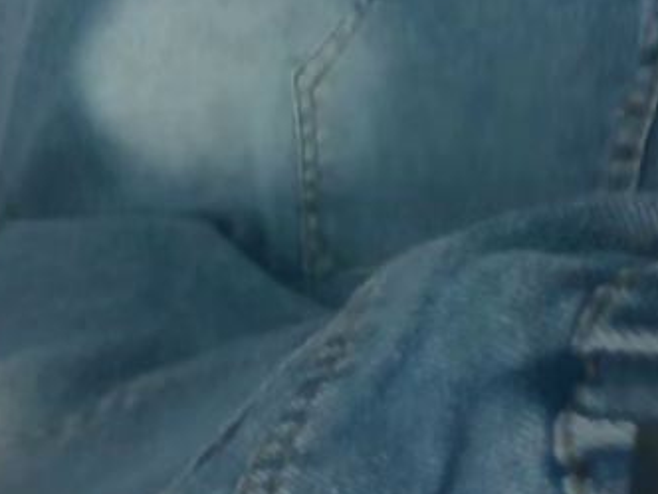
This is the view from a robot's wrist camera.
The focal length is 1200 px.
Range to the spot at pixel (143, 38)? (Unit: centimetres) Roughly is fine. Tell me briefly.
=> Looks like 46cm.
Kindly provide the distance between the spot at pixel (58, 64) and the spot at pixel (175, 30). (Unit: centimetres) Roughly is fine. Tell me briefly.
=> I'd say 7cm.
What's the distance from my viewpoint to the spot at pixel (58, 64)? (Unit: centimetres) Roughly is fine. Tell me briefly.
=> Its depth is about 49cm.
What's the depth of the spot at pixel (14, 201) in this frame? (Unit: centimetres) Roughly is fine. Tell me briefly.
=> Looks like 50cm.
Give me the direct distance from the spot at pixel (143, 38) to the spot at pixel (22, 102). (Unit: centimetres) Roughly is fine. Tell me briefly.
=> Around 8cm, point to point.
